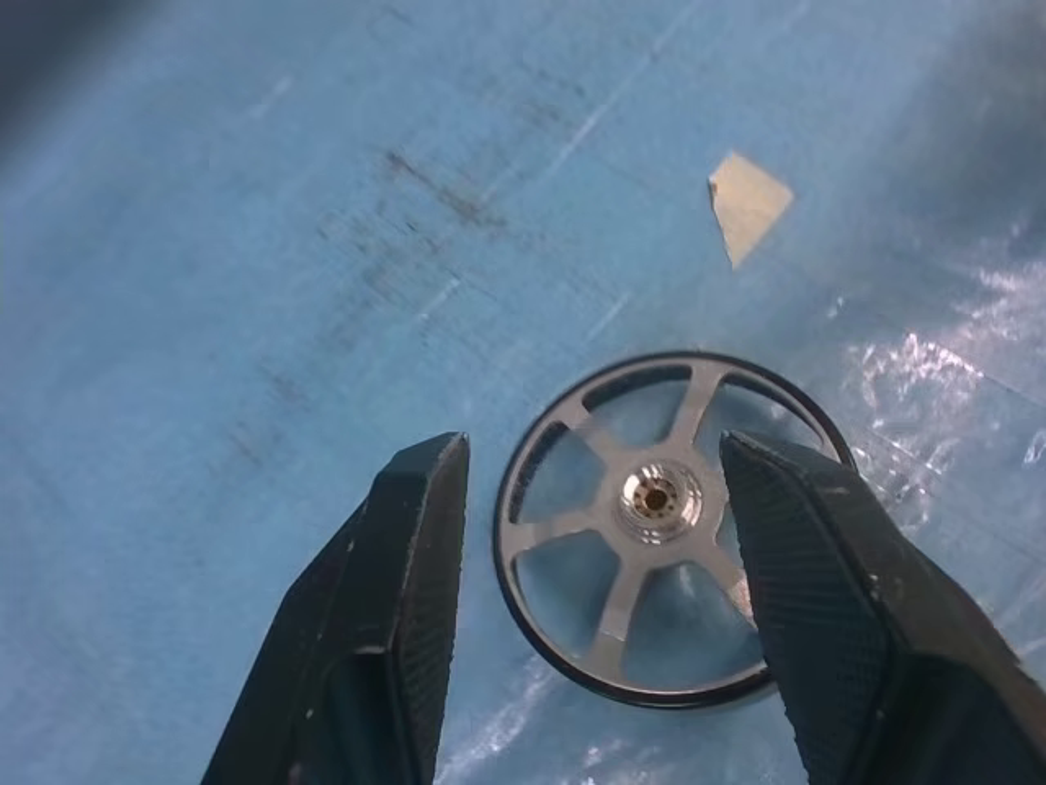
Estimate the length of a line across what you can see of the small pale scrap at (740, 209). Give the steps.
Real span ≈ 2.4 cm
Endpoints: (709, 185), (767, 231)
Apparent span = √((767 - 709)² + (231 - 185)²) = 74 px
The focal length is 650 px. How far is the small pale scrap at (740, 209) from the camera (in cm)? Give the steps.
Depth = focal length · real span / apparent span = 650 · 2.4 / 74 = 21.1 cm
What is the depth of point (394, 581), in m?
0.067
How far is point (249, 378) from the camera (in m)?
0.230
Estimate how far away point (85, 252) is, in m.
0.270
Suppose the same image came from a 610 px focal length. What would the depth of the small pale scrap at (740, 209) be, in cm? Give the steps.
Depth = focal length · real span / apparent span = 610 · 2.4 / 74 = 19.8 cm
